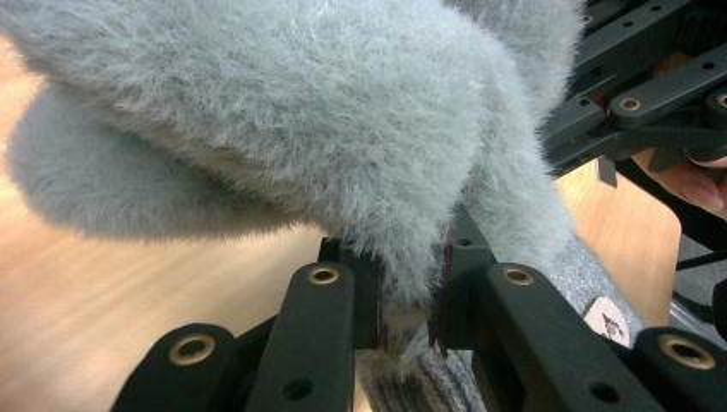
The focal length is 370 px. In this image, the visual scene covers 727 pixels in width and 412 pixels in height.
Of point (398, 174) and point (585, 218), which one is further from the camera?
point (585, 218)

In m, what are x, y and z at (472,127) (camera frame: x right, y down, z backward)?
(0.024, -0.017, -0.082)

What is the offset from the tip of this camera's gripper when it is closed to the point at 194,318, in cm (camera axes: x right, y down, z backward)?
(-11.5, 6.2, -11.7)

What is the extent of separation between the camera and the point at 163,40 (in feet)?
0.223

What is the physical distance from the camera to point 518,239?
9.2 centimetres

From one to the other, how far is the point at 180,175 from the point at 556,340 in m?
0.083

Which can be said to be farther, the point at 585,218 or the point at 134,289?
the point at 585,218

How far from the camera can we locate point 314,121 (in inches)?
2.87

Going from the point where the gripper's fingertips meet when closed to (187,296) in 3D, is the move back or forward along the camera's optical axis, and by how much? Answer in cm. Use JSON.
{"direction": "forward", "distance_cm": 12.3}

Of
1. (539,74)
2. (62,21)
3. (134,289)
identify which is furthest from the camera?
(134,289)

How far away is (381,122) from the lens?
75 millimetres

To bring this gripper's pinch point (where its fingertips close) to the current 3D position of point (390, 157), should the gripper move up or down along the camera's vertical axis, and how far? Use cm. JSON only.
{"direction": "up", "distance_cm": 1.8}

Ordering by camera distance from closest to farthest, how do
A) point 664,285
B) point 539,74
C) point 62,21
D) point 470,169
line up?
1. point 62,21
2. point 470,169
3. point 539,74
4. point 664,285

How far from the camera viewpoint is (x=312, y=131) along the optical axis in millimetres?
73

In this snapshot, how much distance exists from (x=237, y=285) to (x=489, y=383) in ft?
0.692

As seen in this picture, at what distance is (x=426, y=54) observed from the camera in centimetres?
7.8

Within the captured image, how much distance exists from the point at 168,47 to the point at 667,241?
48.2cm

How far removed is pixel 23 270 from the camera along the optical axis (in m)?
0.221

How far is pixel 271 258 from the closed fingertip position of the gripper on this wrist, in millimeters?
173

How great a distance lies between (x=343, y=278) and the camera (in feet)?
0.234

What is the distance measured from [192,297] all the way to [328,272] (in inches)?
7.78

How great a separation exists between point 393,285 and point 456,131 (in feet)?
0.121

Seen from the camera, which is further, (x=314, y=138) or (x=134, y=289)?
(x=134, y=289)

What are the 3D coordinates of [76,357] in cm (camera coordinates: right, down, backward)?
(-15.8, 8.3, -20.3)

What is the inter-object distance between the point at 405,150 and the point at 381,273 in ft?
0.092

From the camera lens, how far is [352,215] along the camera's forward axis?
79mm

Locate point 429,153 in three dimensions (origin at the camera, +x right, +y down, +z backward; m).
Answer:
(0.014, -0.011, -0.079)
